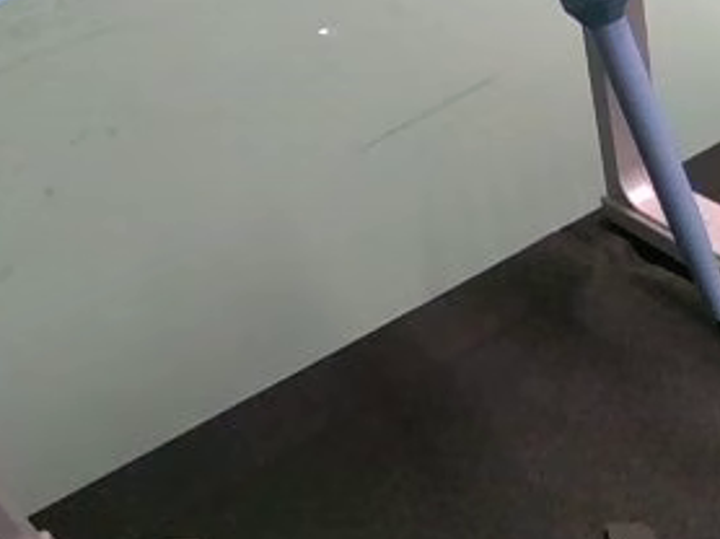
### If I'm looking through this camera, how far away is pixel [304, 358], in inches? Round it. Spell it out.
Thirty-two inches

### Of pixel [643, 509] and pixel [397, 130], which lies nearer to the camera?
Pixel [643, 509]

### Could you estimate how far pixel [363, 11] is from the camera, in inches? Round it. Spell it out.
Twenty-eight inches

### Camera distance of pixel [418, 286], in inches? Round it. Spell it out.
Thirty-two inches

### Now find how far pixel [304, 358] is from pixel [239, 185]. In inches, please. Round it. Spell it out.
Six inches

### depth of pixel [53, 260]
In inches, please. Round it. Spell it out.
Twenty-eight inches

### the depth at pixel [239, 185], in inches? Round it. Spell it out.
Twenty-nine inches

